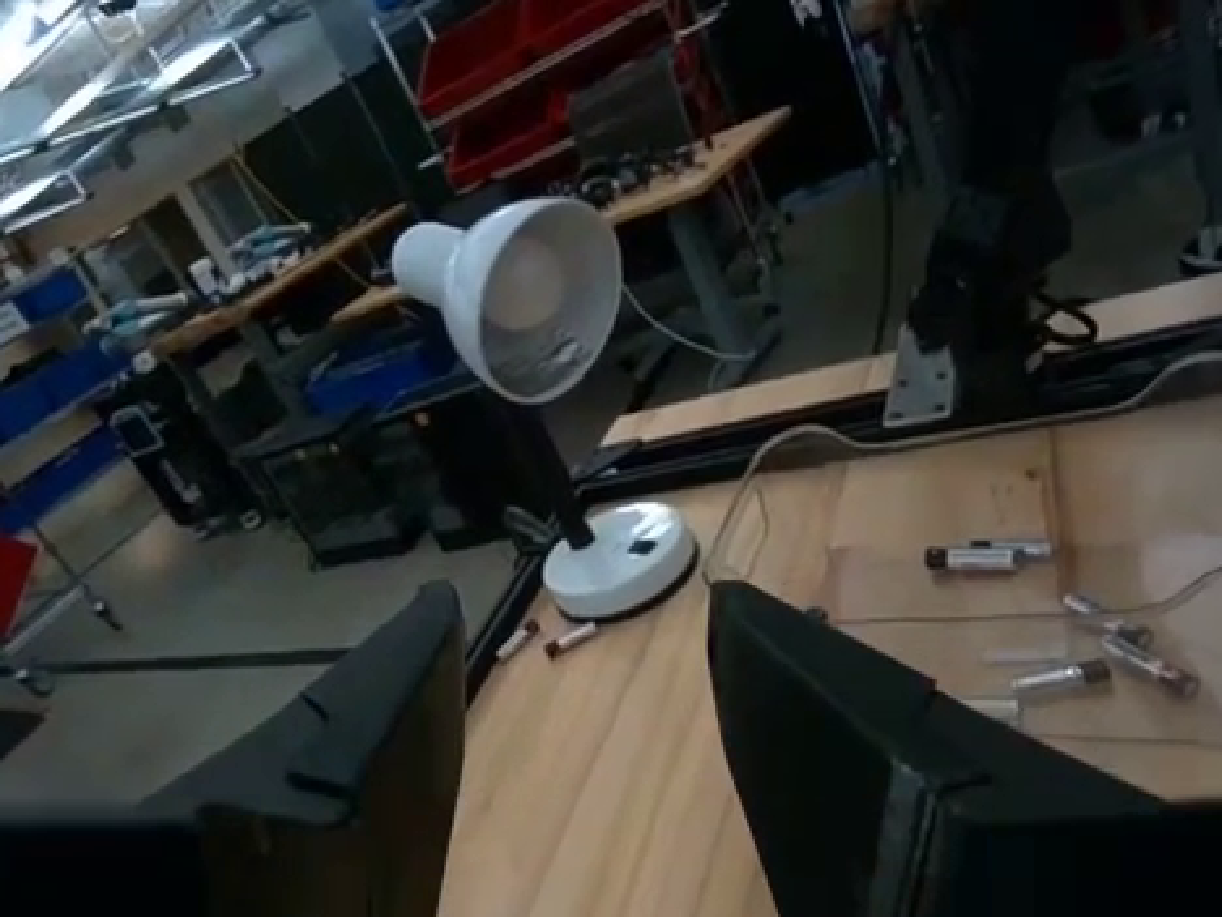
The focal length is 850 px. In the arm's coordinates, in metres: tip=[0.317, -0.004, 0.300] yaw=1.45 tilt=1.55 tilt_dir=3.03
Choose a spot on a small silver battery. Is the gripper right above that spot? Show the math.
Small silver battery: at (1079, 677)
Where the gripper would land: below the picture
Error right in the picture ≈ 0.186 m
Error up in the picture ≈ 0.262 m
Picture right, in the arm's axes = (cos(yaw), sin(yaw)) = (cos(1.45), sin(1.45)) = (0.121, 0.993)
Picture up, in the arm's axes = (-sin(yaw), cos(yaw)) = (-0.993, 0.121)
Move = error right * picture right + error up * picture up = 0.186 * (0.121, 0.993) + 0.262 * (-0.993, 0.121) = (-0.238, 0.216) m
New position = tip + move = (0.317, -0.004) + (-0.238, 0.216) = (0.079, 0.212) m
Length of the move = sqrt((-0.238)^2 + 0.216^2) = 0.321 m
Lined up (within 0.02 m)? 0.321 >= 0.02, so no
